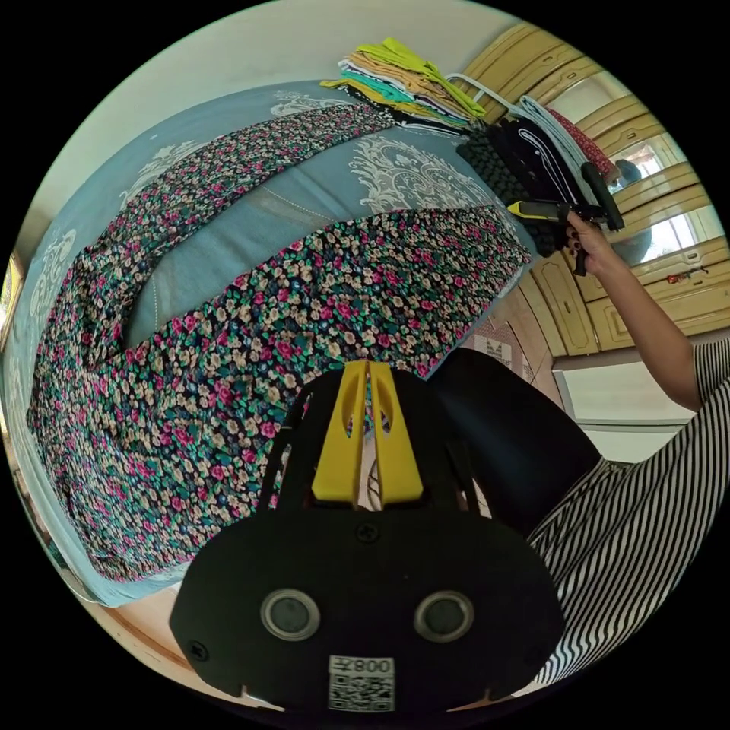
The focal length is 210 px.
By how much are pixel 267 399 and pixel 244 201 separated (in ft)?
1.308

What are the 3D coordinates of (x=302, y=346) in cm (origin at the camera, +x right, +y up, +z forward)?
(-10.1, 3.9, 31.5)

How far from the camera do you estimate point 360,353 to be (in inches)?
13.28

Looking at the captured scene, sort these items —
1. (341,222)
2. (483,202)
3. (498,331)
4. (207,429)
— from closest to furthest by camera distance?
(207,429)
(341,222)
(483,202)
(498,331)

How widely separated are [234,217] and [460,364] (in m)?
0.543

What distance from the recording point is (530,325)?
156.0 cm

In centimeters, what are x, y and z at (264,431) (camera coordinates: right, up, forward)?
(-15.5, -8.9, 28.8)

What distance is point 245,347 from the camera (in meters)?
0.287

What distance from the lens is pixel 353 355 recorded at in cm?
33.4

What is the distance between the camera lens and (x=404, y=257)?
38.3 centimetres

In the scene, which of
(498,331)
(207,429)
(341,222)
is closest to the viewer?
(207,429)

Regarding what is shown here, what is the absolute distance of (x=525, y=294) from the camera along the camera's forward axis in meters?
1.521

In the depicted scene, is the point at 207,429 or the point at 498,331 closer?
the point at 207,429

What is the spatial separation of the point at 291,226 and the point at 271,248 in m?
0.063

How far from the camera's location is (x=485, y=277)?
442 mm

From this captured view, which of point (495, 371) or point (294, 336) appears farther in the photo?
point (495, 371)

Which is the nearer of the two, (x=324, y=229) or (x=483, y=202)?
(x=324, y=229)

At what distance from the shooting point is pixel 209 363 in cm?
26.4

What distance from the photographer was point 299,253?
311 millimetres

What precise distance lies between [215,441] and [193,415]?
0.174 feet

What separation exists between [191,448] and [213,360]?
0.145 meters

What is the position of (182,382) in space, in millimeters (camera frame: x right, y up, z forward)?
(-284, -17, 252)

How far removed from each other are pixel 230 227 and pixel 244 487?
457mm
